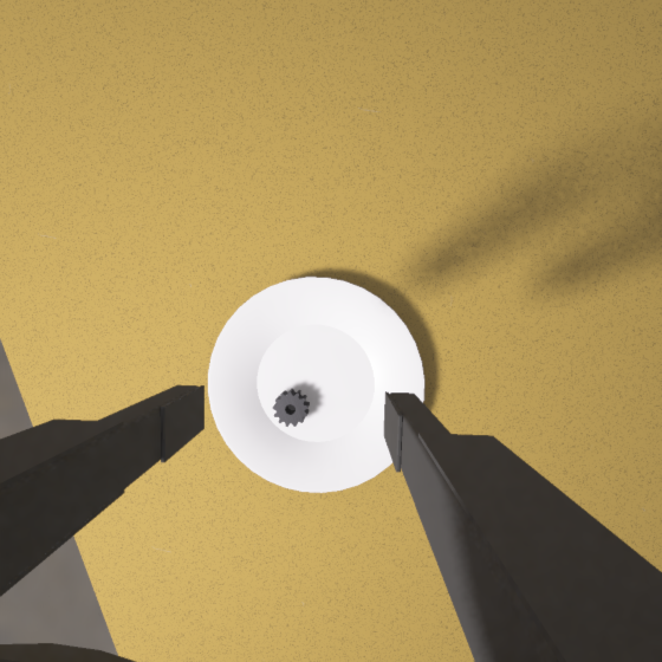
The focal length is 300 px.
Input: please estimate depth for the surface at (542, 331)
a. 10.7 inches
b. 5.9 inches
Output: a. 10.7 inches
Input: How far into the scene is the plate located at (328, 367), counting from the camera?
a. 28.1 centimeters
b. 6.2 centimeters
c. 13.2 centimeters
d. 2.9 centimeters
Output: a. 28.1 centimeters
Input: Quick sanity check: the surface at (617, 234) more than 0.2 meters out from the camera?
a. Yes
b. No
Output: a. Yes
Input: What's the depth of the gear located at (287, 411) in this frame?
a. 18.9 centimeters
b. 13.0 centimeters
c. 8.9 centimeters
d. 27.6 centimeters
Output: d. 27.6 centimeters
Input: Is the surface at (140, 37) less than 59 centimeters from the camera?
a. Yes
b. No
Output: a. Yes
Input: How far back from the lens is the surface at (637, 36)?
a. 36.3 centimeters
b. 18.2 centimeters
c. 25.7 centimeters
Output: c. 25.7 centimeters
